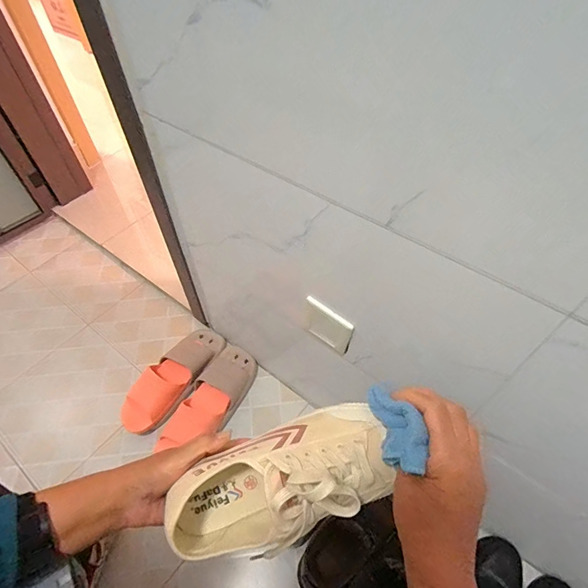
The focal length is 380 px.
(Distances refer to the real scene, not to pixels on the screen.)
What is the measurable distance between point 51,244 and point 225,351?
0.697m

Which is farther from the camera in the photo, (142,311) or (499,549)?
(142,311)

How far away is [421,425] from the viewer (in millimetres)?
311

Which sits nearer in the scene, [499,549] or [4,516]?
[4,516]

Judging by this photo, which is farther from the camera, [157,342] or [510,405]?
[157,342]

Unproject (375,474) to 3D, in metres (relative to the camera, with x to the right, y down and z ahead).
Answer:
(0.074, 0.164, 0.349)

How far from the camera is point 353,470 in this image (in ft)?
1.117

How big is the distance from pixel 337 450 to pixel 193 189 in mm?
499

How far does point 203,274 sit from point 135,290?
34.5 cm

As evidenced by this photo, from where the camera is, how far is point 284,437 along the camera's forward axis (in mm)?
355

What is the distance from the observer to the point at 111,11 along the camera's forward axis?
1.483 feet

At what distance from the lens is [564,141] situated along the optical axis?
258 millimetres

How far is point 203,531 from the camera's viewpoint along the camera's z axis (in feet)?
1.161

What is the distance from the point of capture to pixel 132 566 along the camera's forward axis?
0.693 m

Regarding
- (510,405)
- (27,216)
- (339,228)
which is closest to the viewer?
(510,405)

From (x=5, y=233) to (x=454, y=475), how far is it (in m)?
1.370

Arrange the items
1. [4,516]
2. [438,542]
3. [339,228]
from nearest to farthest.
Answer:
[438,542] → [4,516] → [339,228]

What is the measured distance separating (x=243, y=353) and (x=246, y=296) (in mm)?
144

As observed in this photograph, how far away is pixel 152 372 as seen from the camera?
846mm

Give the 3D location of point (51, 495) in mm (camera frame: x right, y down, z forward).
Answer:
(-220, 183, 347)

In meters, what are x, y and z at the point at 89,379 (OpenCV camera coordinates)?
(-0.499, 0.209, 0.931)

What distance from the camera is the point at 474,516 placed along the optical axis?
0.285 metres

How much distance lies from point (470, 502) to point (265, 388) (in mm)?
657
